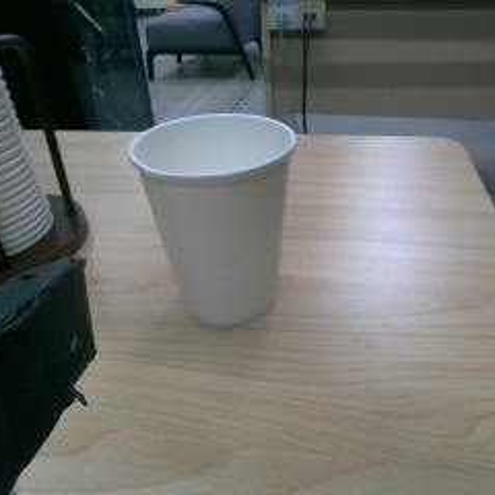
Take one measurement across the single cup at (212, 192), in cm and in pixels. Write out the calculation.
Real span ~ 10.9 cm
Opposite edges: (212, 114), (212, 324)
Apparent span = 324 - 114 = 210 px
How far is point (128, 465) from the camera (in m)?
0.172
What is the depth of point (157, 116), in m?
2.575
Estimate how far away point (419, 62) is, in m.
1.371
